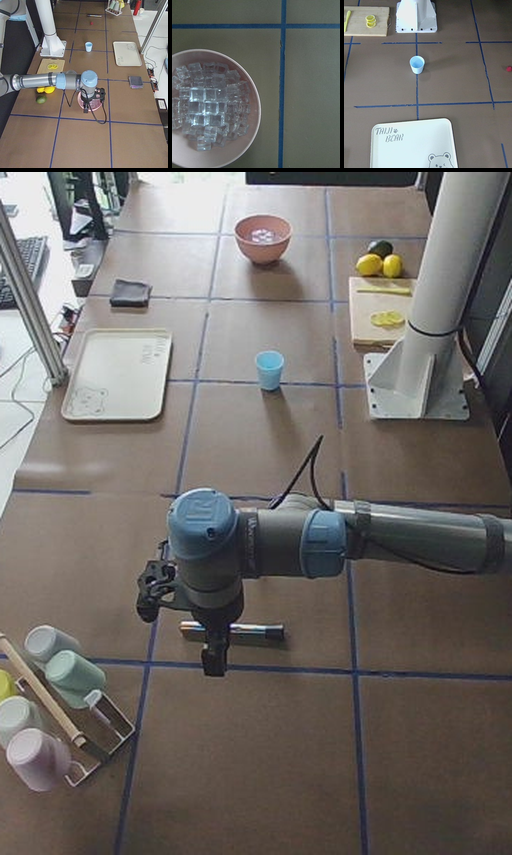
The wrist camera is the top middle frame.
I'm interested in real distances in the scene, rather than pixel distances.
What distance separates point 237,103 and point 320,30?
9.11 inches

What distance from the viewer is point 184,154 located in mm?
302

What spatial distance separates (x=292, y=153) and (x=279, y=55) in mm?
220

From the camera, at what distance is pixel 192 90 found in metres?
0.295

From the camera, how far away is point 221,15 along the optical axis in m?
0.353

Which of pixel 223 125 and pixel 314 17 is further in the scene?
pixel 314 17

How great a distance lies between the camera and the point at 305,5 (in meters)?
0.340

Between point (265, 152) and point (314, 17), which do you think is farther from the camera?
point (265, 152)

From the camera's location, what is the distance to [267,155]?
14.35 inches

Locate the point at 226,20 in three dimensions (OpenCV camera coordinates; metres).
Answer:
(-0.064, -0.139, 0.352)

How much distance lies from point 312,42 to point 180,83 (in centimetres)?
28.2

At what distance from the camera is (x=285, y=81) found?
13.87 inches

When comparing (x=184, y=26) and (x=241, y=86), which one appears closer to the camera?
(x=241, y=86)

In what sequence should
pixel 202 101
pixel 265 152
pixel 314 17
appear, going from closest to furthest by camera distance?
1. pixel 202 101
2. pixel 314 17
3. pixel 265 152

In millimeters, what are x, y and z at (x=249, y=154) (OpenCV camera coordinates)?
(-14, 159, 367)

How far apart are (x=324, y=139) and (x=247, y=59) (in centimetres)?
24.3

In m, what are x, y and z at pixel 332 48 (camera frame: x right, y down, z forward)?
(0.163, -0.076, 0.342)

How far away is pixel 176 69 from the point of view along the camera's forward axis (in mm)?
305

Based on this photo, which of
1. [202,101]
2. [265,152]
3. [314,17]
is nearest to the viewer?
[202,101]

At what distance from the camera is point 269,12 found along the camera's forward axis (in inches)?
13.60

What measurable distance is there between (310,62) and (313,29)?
7.0cm

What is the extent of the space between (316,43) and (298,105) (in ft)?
0.458

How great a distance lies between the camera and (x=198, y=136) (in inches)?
12.65
